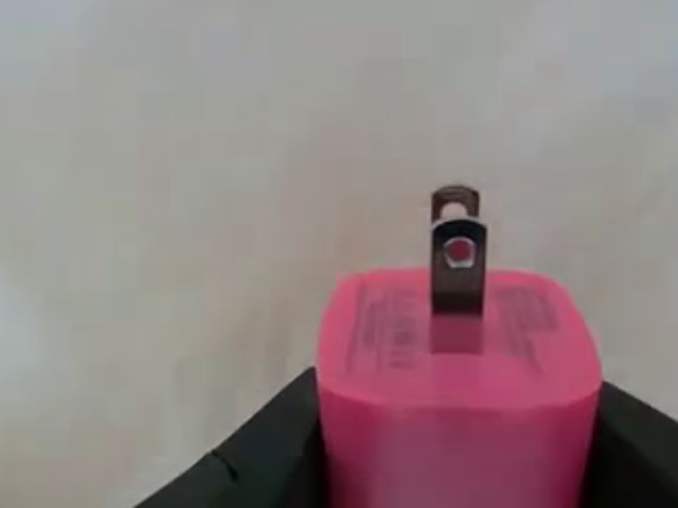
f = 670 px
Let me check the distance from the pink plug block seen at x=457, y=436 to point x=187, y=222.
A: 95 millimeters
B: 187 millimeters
A
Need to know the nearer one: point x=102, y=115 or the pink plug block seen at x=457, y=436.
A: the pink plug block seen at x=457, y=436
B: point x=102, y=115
A
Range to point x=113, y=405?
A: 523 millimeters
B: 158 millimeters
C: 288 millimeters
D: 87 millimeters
B
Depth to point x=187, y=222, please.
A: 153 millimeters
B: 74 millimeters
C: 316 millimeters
A
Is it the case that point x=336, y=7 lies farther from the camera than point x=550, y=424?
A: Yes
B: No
A
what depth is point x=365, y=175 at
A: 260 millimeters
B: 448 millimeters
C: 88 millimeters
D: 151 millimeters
D
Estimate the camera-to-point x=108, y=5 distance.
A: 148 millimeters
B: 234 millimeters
A
